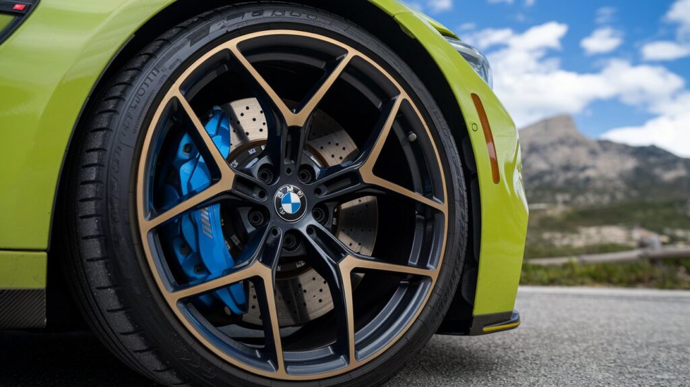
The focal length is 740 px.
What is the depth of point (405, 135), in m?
1.196
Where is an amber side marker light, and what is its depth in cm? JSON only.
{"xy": [488, 137], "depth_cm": 123.7}
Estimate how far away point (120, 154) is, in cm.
98.1
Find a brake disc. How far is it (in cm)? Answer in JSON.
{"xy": [347, 220], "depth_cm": 131.1}
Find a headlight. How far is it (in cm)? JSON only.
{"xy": [474, 59], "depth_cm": 132.7}
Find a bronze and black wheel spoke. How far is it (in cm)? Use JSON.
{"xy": [269, 296], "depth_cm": 105.0}
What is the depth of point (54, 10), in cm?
98.6
